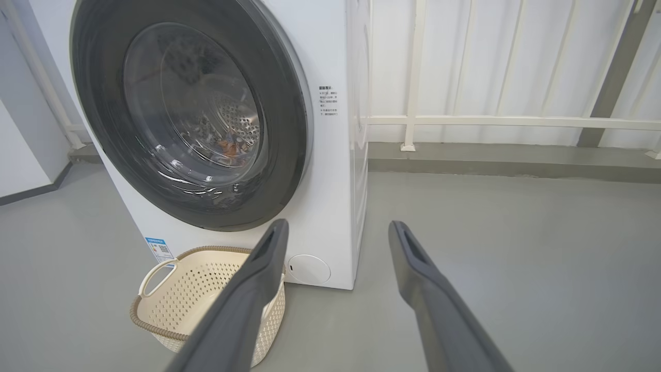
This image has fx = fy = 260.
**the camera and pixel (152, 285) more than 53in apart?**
nope

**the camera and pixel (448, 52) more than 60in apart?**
nope

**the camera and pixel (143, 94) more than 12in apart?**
yep

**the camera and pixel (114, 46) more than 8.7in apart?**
yep

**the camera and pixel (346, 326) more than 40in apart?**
nope

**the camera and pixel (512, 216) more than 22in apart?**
yep

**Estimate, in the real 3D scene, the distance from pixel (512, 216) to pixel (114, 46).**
Looks like 46.1in.

